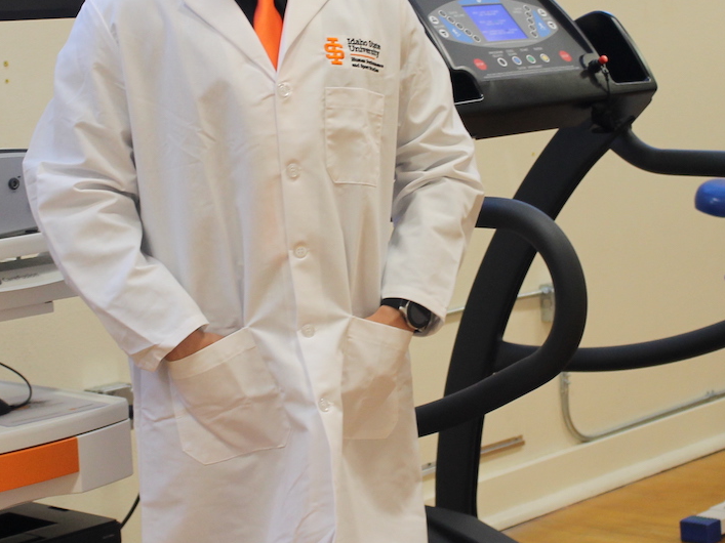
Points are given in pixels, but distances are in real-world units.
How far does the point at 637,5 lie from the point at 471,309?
174cm

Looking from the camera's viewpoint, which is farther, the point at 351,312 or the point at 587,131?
the point at 587,131

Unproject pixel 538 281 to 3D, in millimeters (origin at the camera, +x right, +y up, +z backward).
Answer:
(489, -26, -3885)

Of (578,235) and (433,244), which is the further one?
(578,235)

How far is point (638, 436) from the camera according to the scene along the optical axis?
4.17 meters

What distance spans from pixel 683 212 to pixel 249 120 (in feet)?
8.84

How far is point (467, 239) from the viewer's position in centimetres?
201

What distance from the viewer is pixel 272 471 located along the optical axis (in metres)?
1.84

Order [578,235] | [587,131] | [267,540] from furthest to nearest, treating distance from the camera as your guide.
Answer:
1. [578,235]
2. [587,131]
3. [267,540]

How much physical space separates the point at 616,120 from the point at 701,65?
1801 mm

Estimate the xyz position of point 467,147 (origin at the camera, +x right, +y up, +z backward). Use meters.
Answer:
(0.15, 0.18, -2.03)

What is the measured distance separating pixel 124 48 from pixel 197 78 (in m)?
0.11

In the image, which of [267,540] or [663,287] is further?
[663,287]

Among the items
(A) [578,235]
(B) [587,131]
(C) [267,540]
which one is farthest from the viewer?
(A) [578,235]

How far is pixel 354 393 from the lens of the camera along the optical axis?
1860 mm

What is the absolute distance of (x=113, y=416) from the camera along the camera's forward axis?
6.77ft

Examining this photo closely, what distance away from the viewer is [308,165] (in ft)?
5.99

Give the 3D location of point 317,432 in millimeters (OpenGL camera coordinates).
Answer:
(-58, -204, -1774)

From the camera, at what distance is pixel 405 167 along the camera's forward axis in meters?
2.03

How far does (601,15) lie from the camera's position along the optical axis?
261 cm

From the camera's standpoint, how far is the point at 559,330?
6.74 ft

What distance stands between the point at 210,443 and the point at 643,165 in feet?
3.77

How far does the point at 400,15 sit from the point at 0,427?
32.3 inches
